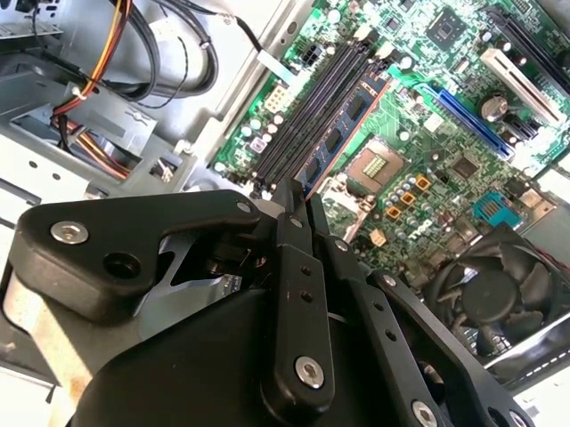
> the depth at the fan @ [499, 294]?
~0.255 metres.
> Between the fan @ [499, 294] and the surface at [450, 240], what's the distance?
~0.100 metres.
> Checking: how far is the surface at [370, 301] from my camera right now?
~0.092 metres.
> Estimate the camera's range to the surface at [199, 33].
~0.256 metres.
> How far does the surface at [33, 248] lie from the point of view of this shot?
~0.063 metres.
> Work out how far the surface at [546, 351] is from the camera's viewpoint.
~0.227 metres.
